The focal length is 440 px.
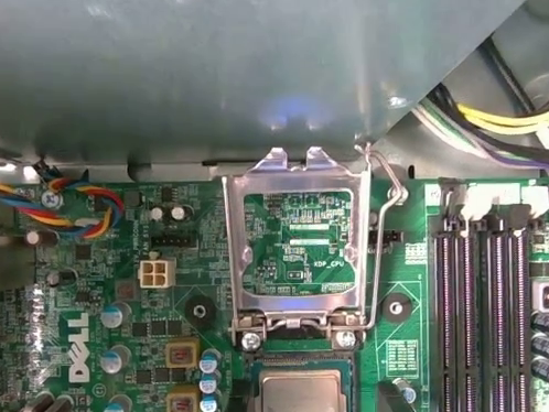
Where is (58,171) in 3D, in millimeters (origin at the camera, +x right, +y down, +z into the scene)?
(-78, -12, 160)

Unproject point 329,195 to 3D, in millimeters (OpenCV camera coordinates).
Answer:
(21, -4, 166)

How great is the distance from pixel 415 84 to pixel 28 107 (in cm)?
8.5

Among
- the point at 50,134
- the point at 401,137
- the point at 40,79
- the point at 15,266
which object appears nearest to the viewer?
the point at 40,79

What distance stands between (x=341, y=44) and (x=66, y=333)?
0.482ft

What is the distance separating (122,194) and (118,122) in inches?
2.18

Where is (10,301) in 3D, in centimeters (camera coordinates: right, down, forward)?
(-9.9, 3.6, 16.2)

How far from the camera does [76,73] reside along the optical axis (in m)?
0.081

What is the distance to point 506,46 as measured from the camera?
0.595 ft

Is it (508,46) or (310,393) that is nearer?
(310,393)

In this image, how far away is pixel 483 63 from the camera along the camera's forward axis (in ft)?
0.593

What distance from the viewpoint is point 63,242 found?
0.538ft

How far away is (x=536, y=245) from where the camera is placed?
0.543 feet

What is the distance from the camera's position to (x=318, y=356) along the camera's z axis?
0.522 feet

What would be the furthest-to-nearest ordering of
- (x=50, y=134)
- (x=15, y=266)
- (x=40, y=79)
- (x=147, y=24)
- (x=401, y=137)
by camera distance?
(x=401, y=137) → (x=15, y=266) → (x=50, y=134) → (x=40, y=79) → (x=147, y=24)

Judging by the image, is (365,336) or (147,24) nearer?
(147,24)

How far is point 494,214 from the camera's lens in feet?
0.508

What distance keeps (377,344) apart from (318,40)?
126mm

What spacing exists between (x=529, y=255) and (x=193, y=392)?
0.138m

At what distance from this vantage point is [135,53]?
0.073 meters

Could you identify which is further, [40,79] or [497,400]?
[497,400]

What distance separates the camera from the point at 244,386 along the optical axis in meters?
0.142

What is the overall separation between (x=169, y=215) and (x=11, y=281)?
2.28 inches
